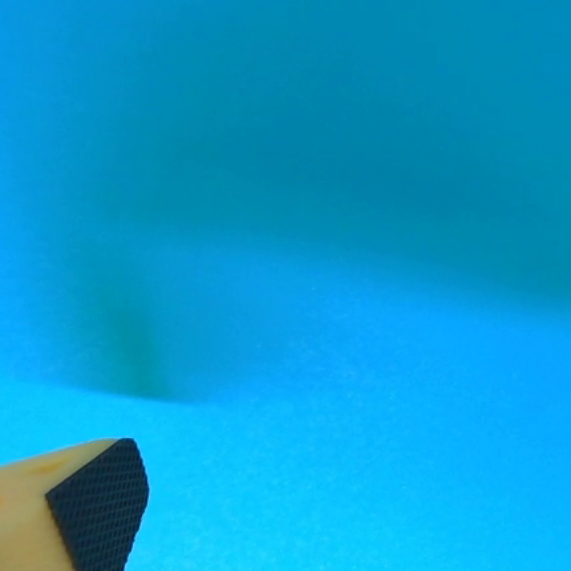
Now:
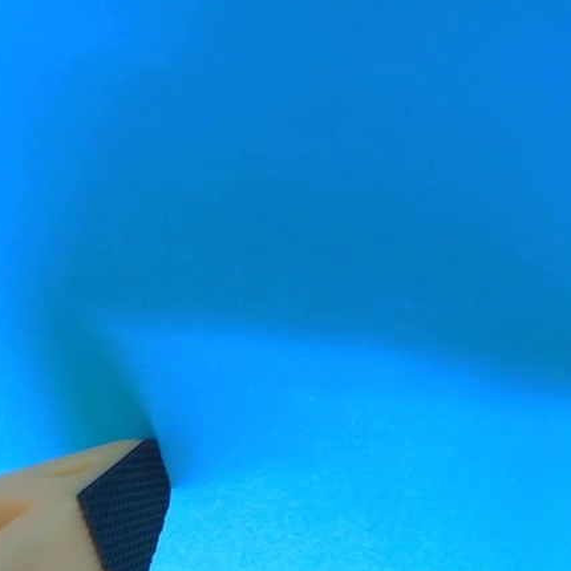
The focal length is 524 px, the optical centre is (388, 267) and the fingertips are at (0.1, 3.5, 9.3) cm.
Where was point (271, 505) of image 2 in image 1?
[268, 450]
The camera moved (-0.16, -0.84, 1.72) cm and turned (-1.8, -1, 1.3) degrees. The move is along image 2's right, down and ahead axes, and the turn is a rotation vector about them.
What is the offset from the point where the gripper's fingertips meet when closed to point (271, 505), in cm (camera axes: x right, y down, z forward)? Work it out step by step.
In image 1: (268, 450)
Lens distortion: small
With the camera's turn undone = (268, 450) rotated by (1.8, 1, -1.3) degrees = (283, 434)
Parallax in y = 434 - 505 = -71 px
Pixels from centre = 434 - 267 = 167 px
Depth = (focal length × move down - pixels from centre × move ahead) / parallax = (524 × (-0.84) - 167 × 1.72) / (-71) = (-440.16 - 287.24) / (-71) = -727.4 / (-71) = 10.2 cm
Right of the camera = (x - centre x) × depth / focal length = (271 - 388) × 10.2 / 524 = -2.3 cm
Down from the camera = (y - centre y) × depth / focal length = (505 - 267) × 10.2 / 524 = 4.6 cm
From the fingertips = (right, down, depth) - fingertips = (-2.3, 4.6, 10.2) - (0.1, 3.5, 9.3) = (-2.4, 1.1, 0.9) cm
Is that point where the fingertips would close? maybe
